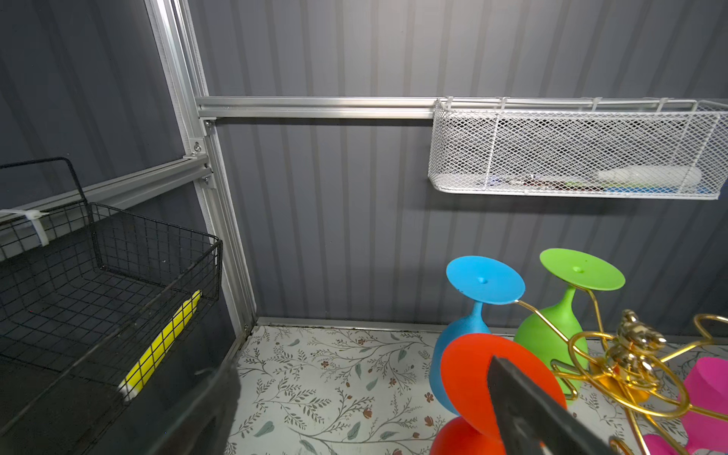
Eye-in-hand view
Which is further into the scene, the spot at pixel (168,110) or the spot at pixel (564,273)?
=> the spot at pixel (168,110)
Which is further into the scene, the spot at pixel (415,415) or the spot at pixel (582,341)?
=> the spot at pixel (415,415)
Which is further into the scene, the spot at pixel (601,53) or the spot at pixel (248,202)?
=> the spot at pixel (248,202)
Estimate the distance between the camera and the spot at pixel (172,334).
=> 258mm
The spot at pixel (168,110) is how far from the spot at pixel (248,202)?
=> 197mm
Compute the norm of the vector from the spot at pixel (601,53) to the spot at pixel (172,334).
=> 685mm
